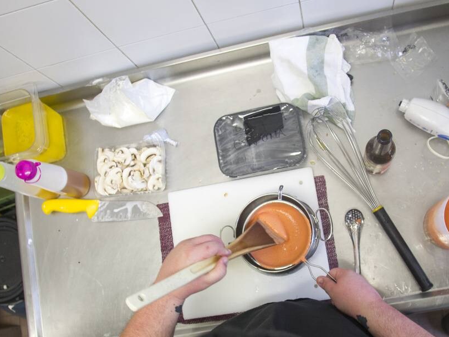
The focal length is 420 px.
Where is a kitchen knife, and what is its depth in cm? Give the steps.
Location: (104, 209)
Endpoints: (41, 204), (159, 212)
Size in pixels = √((159 − 41)² + (212 − 204)²) = 118 px
Physical size ≈ 26.5 cm
Distance = focal length × physical size ÷ size in pixels = 420 × 26.5 ÷ 118 = 94.3 cm
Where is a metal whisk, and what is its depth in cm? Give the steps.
Location: (355, 174)
Endpoints: (316, 110), (428, 289)
Size in pixels = √((428 − 316)² + (289 − 110)²) = 211 px
Physical size ≈ 44.9 cm
Distance = focal length × physical size ÷ size in pixels = 420 × 44.9 ÷ 211 = 89.4 cm
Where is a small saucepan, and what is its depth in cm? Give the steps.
Location: (301, 211)
Endpoints: (241, 212), (318, 244)
Size in pixels = √((318 − 241)² + (244 − 212)²) = 83 px
Physical size ≈ 16.8 cm
Distance = focal length × physical size ÷ size in pixels = 420 × 16.8 ÷ 83 = 85.0 cm
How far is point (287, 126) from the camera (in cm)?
91.4
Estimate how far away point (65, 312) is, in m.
0.957
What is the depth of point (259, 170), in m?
0.908
